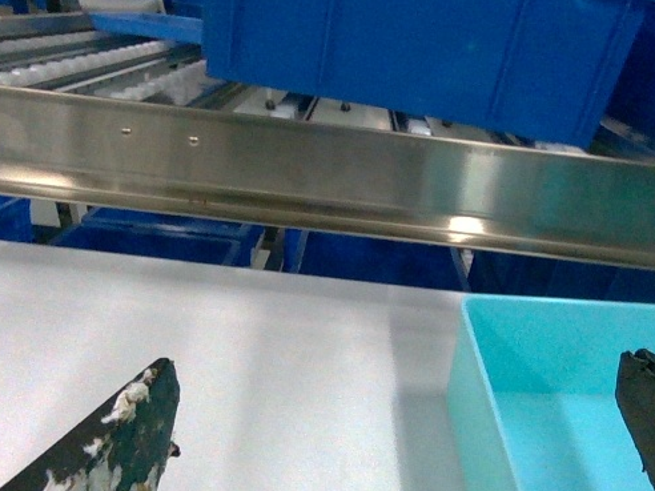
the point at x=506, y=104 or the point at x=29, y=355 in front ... the point at x=29, y=355
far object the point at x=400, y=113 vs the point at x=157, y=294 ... the point at x=400, y=113
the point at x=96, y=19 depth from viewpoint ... 115.0 centimetres
